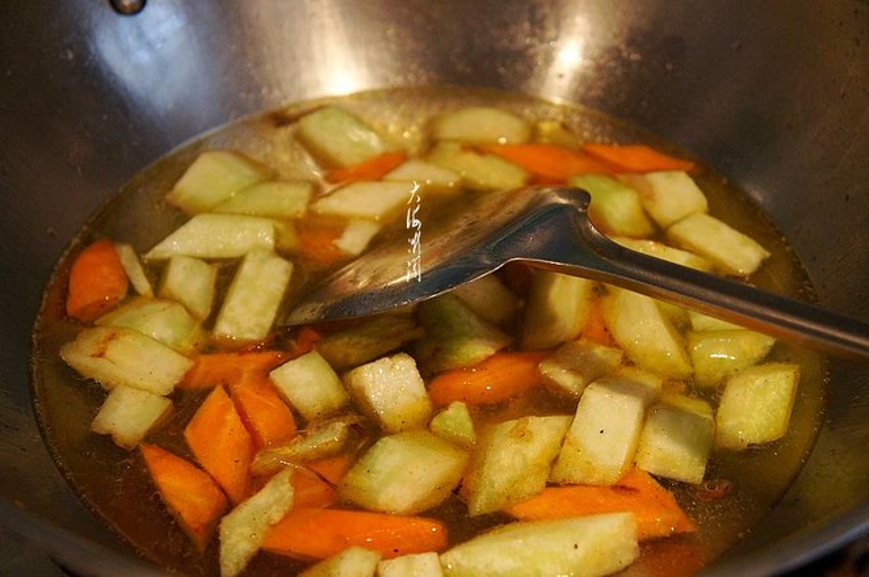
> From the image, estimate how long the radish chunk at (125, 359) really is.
0.035 meters
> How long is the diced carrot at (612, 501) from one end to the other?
0.048 meters
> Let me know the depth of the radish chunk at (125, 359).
0.373 meters
